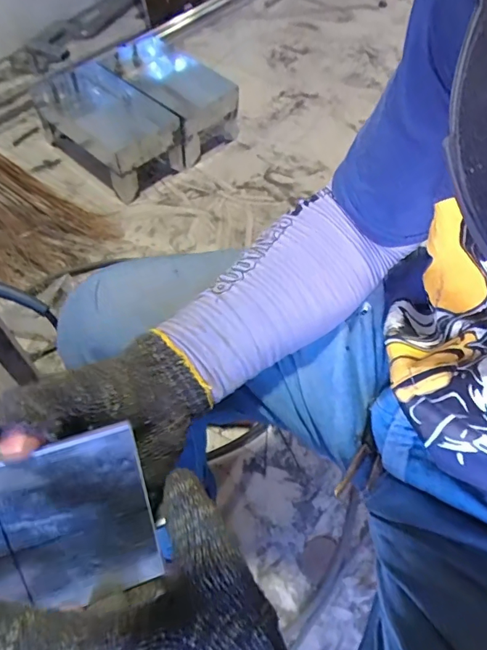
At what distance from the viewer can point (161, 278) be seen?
39.1 centimetres

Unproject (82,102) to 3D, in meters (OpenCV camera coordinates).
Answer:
(-0.464, -0.642, 1.331)

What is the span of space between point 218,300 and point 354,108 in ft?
4.695

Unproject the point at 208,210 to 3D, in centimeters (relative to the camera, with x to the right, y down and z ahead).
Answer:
(-9.5, -31.3, 125.4)

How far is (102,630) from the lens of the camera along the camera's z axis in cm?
18.9

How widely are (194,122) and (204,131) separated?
0.329 feet

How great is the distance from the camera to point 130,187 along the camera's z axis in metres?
1.187

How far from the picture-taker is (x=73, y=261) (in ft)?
3.693

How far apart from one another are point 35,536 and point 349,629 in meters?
0.694

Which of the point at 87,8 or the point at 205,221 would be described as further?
the point at 87,8

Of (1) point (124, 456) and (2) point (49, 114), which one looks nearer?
(1) point (124, 456)

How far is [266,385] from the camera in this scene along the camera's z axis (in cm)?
39.2

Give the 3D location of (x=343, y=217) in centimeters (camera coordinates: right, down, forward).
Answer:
(8.1, -8.7, 36.8)

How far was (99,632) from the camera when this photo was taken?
0.188 meters

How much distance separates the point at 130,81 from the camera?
136.3 cm

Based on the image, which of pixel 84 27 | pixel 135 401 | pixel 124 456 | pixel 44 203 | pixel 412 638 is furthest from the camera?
pixel 84 27

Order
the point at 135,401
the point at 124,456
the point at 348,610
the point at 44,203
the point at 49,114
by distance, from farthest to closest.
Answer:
the point at 49,114, the point at 44,203, the point at 348,610, the point at 135,401, the point at 124,456

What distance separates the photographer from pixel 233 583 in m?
0.225

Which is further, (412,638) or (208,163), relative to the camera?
(208,163)

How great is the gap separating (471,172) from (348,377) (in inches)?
10.64

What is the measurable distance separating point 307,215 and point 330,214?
0.019 metres

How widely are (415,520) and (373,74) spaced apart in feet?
5.628

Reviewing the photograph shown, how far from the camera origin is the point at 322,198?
1.230 feet
